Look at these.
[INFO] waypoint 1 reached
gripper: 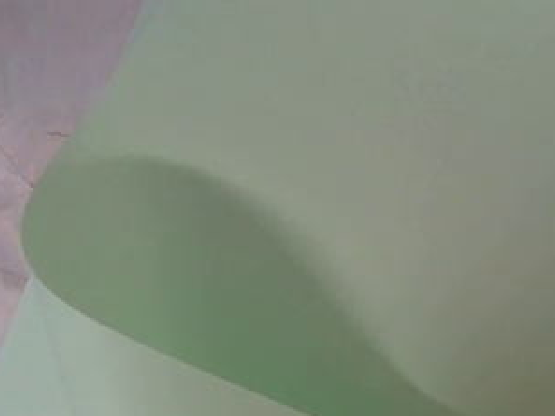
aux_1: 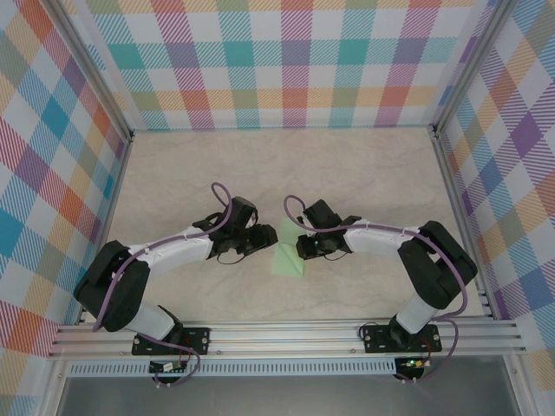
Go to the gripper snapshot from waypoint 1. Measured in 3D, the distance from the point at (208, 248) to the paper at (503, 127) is 5.0 cm.
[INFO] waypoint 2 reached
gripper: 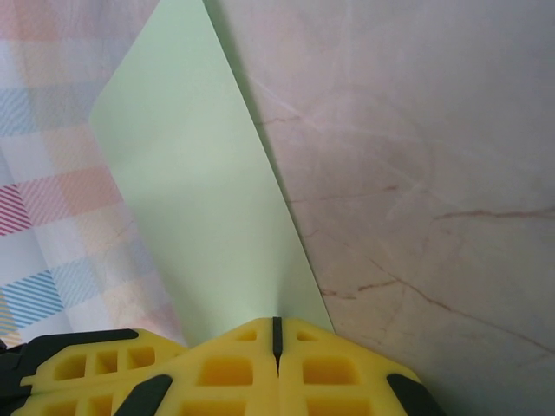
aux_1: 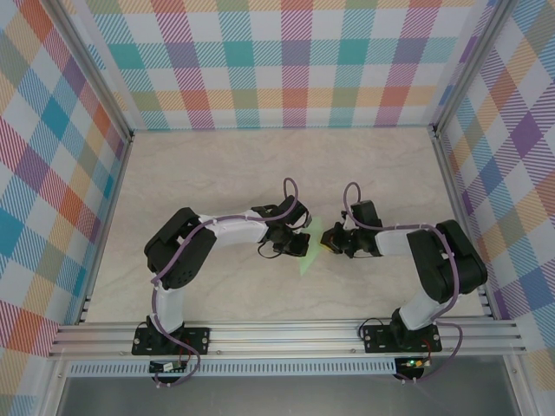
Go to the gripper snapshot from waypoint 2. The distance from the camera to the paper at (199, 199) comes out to 10.8 cm.
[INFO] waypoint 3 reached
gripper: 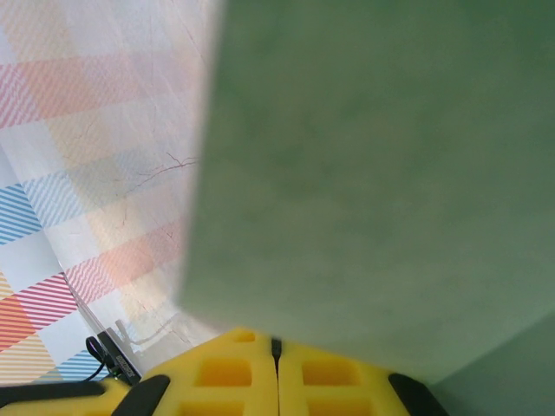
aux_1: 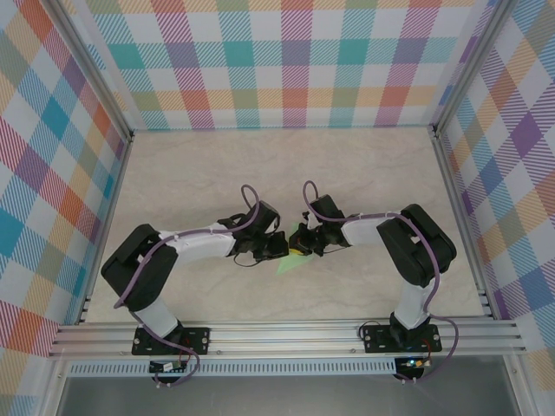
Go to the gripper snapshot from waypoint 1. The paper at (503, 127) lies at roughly 9.2 cm from the camera.
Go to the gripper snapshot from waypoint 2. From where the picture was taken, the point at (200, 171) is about 10.2 cm away.
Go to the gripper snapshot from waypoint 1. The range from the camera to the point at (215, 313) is 11.5 cm.
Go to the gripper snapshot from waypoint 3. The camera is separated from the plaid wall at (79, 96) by 14.6 cm.
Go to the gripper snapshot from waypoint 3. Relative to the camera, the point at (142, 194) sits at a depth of 13.6 cm.
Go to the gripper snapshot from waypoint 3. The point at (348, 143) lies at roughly 5.4 cm from the camera.
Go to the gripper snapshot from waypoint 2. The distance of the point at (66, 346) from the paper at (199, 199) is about 8.3 cm.
